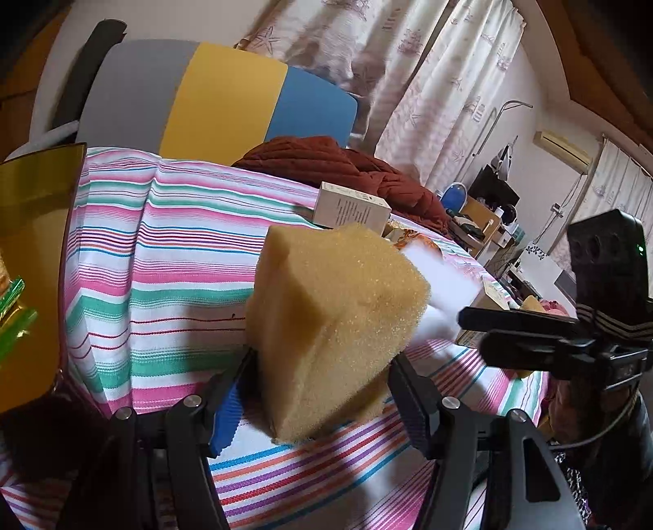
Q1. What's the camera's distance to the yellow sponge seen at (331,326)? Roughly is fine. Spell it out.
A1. seventy millimetres

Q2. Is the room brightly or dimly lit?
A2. Fairly bright, with some dark shadows

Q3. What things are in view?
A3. A sponge-like block, black gripper jaws, a striped cloth, small boxes, a headboard, curtains and an air conditioner.

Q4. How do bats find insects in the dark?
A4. Many bats make high-pitched calls and listen for the echoes.

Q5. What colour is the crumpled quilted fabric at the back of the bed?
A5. Dark reddish brown

